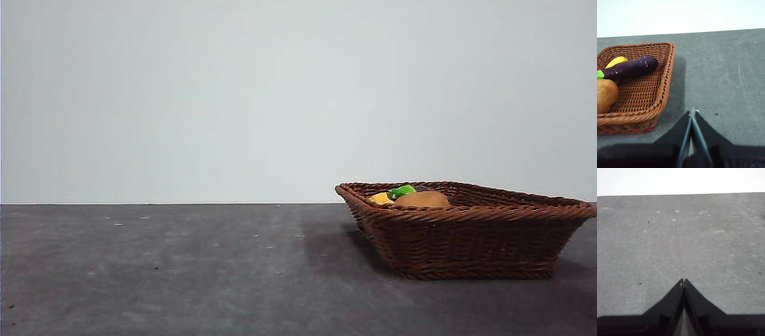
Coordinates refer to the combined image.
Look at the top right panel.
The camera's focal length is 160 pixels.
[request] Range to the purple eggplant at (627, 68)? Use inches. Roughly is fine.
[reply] ~14 inches
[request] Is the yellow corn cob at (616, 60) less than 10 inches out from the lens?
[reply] no
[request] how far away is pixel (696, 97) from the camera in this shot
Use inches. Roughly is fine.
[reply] ~13 inches
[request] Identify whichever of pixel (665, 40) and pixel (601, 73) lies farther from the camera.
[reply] pixel (665, 40)
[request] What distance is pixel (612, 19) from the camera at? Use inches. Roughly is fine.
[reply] ~28 inches
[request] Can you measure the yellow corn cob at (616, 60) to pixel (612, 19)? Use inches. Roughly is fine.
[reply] ~16 inches
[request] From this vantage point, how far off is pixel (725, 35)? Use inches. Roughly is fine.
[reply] ~26 inches
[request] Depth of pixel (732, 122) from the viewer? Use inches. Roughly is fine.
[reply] ~11 inches
